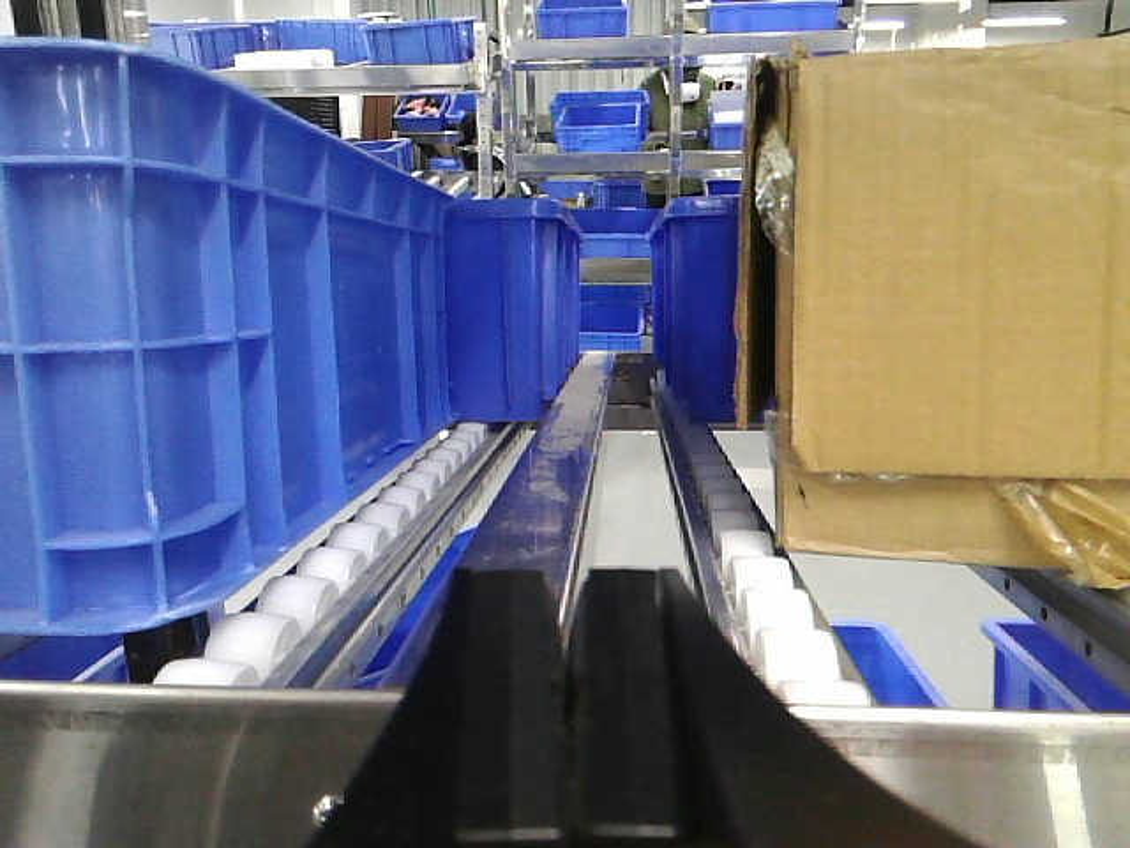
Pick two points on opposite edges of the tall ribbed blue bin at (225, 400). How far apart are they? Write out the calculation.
Actual size ≈ 15.9 cm
Opposite edges: (225, 596), (226, 82)
Size in pixels = √((226 − 225)² + (596 − 82)²) = 514 px
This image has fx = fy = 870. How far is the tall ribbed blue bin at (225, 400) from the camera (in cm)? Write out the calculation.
Distance = focal length × actual size / size in pixels = 870 × 15.9 / 514 = 26.9 cm
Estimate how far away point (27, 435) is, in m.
0.237
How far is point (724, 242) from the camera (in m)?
0.637
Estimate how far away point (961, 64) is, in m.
0.309
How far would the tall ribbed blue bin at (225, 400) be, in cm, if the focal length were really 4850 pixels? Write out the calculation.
Distance = focal length × actual size / size in pixels = 4850 × 15.9 / 514 = 150.0 cm
